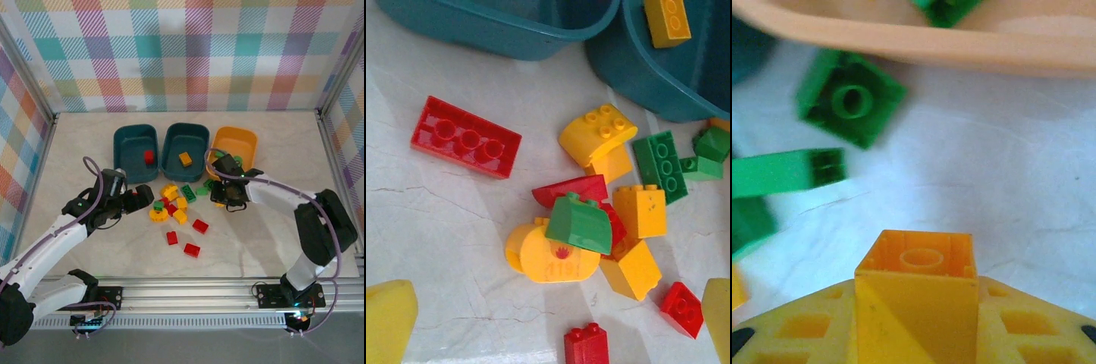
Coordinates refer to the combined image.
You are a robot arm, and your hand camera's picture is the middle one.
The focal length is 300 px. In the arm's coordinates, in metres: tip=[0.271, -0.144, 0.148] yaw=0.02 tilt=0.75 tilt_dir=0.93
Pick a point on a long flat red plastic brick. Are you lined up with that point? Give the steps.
Long flat red plastic brick: pixel (466, 136)
Where the gripper would land if lowered straight down: (465, 253)
Offset right in the image ≈ -0.005 m
Offset up in the image ≈ 0.076 m
Image right, in the arm's axes = (cos(yaw), sin(yaw)) = (cos(0.02), sin(0.02)) = (1.000, 0.020)
Image up, in the arm's axes = (-sin(yaw), cos(yaw)) = (-0.020, 1.000)
Move = offset right × image right + offset up × image up = -0.005 × (1.000, 0.020) + 0.076 × (-0.020, 1.000) = (-0.007, 0.076) m
New position = tip + move = (0.271, -0.144) + (-0.007, 0.076) = (0.264, -0.068) m
Length of the move = √((-0.007)² + 0.076²) = 0.076 m
Lined up (within 0.02 m)? 0.076 ≥ 0.02, so no
